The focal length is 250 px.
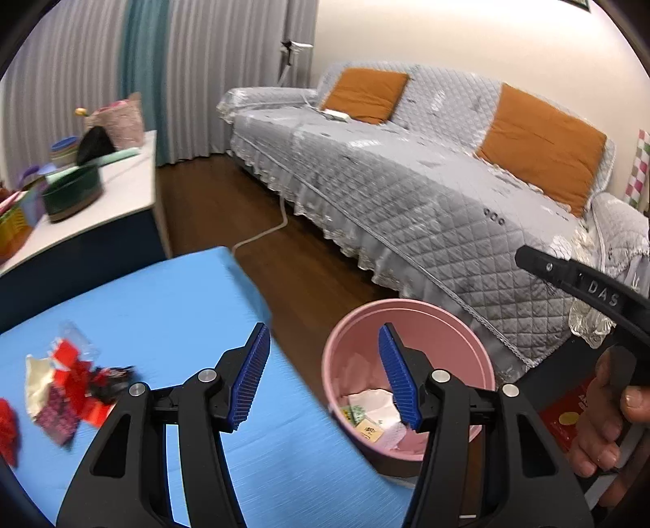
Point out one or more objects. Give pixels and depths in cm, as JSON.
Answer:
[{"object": "blue table", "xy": [170, 308], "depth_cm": 27.7}, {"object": "pink bin", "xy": [410, 317], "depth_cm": 38.8}]

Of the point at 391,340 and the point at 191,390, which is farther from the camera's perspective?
the point at 391,340

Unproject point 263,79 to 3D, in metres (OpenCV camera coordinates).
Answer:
(-0.554, -1.642, 1.729)

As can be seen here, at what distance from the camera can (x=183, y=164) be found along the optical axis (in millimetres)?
1710

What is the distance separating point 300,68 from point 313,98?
0.578 meters

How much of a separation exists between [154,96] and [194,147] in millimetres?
614

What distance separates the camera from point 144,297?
0.921 feet

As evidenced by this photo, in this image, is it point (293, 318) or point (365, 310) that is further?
point (293, 318)

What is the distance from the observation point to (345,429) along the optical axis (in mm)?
224

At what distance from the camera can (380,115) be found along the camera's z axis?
1141 millimetres

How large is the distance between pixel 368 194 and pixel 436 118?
76.7 centimetres

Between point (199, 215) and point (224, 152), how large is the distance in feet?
3.882

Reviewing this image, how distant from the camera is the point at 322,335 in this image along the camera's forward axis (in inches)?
25.86

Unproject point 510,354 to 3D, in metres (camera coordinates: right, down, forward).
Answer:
(0.416, 0.202, 0.422)

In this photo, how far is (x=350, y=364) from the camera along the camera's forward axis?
40.1 centimetres

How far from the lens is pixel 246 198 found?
125.4cm

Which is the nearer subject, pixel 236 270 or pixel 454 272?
pixel 236 270

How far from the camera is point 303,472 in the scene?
0.522 ft
